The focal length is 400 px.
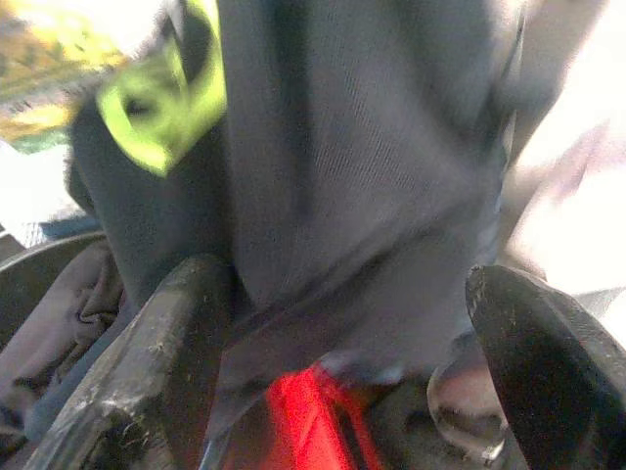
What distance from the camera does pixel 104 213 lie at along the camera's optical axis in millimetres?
108

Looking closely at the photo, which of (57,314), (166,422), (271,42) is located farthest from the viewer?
(57,314)

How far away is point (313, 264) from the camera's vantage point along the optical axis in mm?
100

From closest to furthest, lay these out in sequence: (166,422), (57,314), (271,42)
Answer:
(166,422)
(271,42)
(57,314)

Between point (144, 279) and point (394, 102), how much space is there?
79mm

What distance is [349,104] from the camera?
0.09 metres

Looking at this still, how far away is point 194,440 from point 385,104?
0.08 meters

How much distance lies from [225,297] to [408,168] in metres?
0.05

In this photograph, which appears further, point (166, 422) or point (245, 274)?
point (245, 274)

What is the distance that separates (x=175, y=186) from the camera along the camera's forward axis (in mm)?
101

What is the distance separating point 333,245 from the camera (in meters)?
0.10

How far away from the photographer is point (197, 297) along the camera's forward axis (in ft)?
0.25

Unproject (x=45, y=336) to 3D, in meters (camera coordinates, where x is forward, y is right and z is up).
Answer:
(0.248, -0.169, -0.063)

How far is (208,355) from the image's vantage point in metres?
0.08

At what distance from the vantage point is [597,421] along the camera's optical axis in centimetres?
6.0

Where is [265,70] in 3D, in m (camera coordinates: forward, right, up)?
(0.088, -0.011, 0.037)

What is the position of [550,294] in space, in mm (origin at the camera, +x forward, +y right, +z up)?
(77, 46, -12)

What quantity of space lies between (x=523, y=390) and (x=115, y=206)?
0.11 meters

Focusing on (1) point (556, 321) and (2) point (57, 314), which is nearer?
(1) point (556, 321)

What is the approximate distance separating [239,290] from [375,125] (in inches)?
2.02

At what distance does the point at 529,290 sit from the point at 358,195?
4.3 centimetres

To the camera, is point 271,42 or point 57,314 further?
point 57,314

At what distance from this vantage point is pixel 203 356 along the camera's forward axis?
0.248ft
